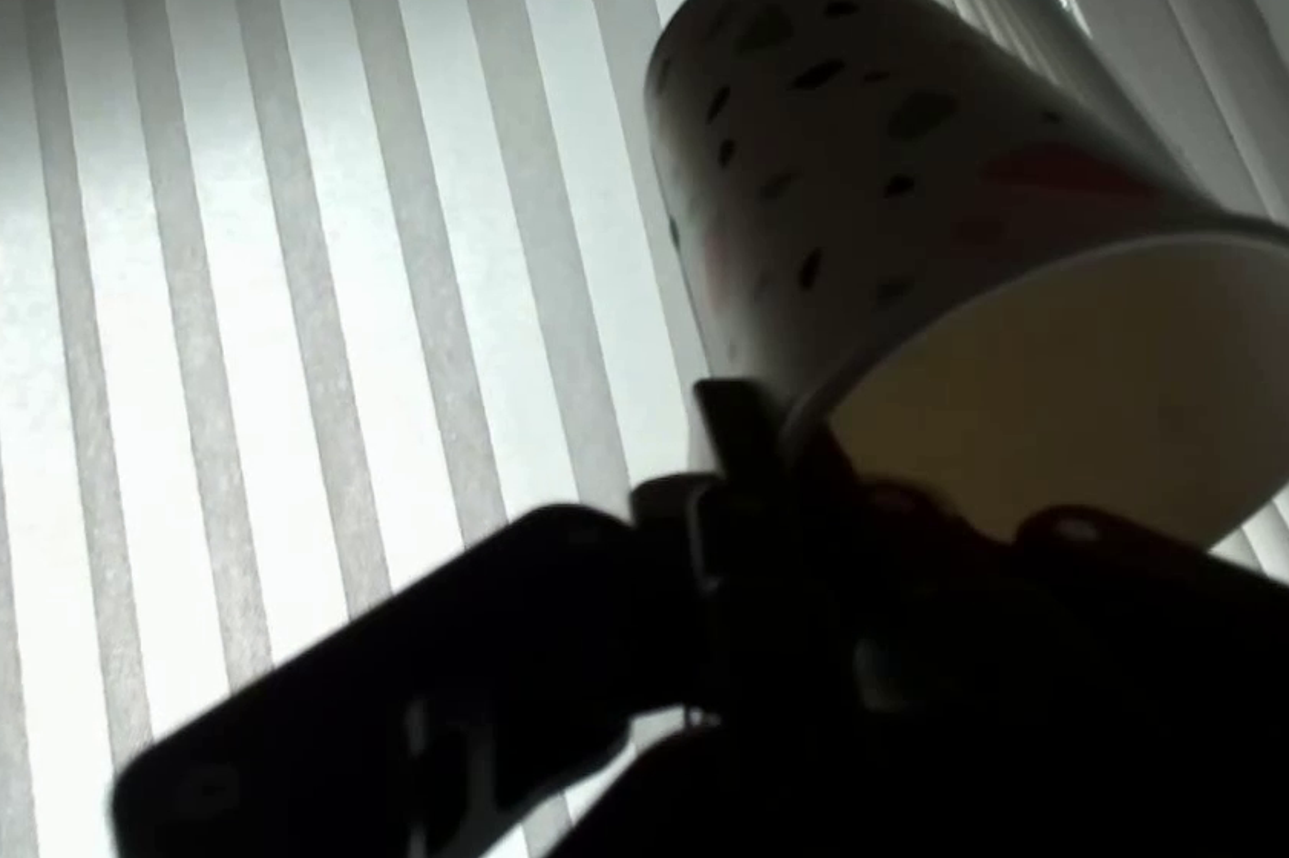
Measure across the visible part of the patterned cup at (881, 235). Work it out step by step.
Physical span ≈ 12.4 cm
Opposite edges: (649, 86), (1277, 488)
Apparent span = √((1277 − 649)² + (488 − 86)²) = 746 px
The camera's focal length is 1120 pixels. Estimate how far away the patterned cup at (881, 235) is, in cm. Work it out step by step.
Distance from the camera = focal length × physical span ÷ apparent span = 1120 × 12.4 ÷ 746 = 18.6 cm
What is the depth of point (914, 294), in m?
0.136
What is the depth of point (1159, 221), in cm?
13.1
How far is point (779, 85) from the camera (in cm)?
18.0
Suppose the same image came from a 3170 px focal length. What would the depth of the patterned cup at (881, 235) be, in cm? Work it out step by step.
Distance from the camera = focal length × physical span ÷ apparent span = 3170 × 12.4 ÷ 746 = 52.7 cm
